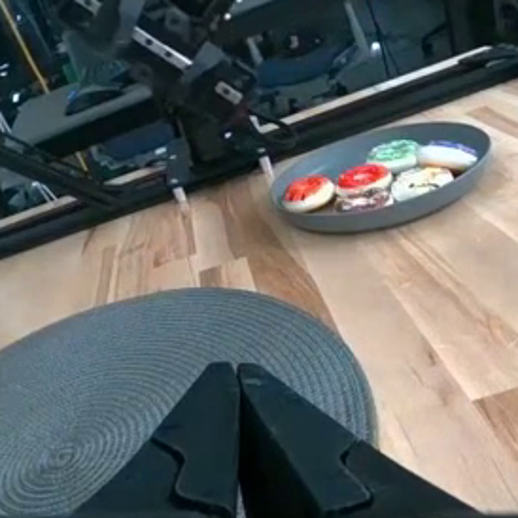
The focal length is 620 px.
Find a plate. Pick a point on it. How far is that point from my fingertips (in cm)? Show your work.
Where the fingertips would meet: at (241, 388), depth ≈ 10.9 cm
Plate: at (384, 216), depth ≈ 48.4 cm
Forward = object depth − fingertip depth = 48.4 − 10.9 = 37.5 cm
Right of the fingertips ≈ 15.0 cm
Down from the fingertips ≈ -7.2 cm
Total distance = √(forward² + right² + down²) = √(37.5² + 15.0² + (-7.2)²) = 41.0 cm
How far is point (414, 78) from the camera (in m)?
0.78
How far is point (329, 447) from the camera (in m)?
0.07
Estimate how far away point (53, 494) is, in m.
0.34
